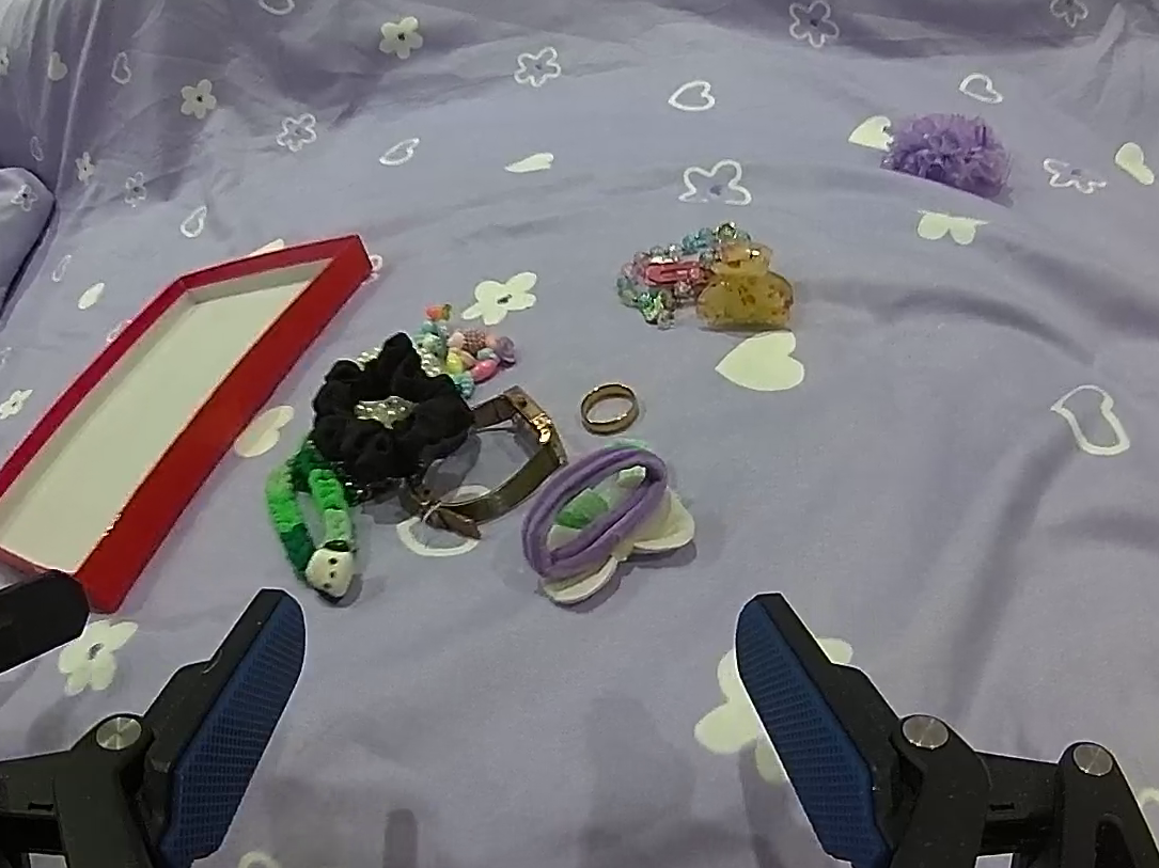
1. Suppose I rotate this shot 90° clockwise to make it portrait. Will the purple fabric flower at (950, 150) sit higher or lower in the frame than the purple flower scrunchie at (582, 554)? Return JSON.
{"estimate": "lower"}
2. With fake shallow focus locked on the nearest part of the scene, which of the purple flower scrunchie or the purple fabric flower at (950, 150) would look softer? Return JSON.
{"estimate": "the purple fabric flower"}
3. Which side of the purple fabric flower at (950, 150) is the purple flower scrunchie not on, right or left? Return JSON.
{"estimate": "right"}
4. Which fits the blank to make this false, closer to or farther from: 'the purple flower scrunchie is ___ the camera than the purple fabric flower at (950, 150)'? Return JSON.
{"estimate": "farther from"}
